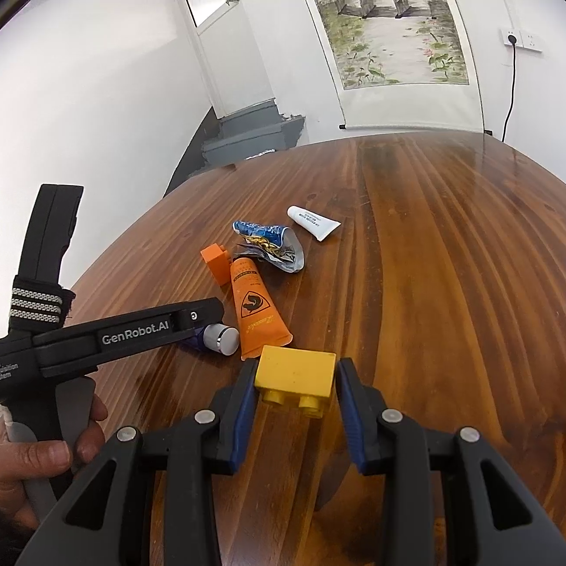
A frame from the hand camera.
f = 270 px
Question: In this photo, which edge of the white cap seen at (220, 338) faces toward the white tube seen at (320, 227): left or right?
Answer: right

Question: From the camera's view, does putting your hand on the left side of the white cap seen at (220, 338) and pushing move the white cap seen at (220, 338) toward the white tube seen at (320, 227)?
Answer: yes

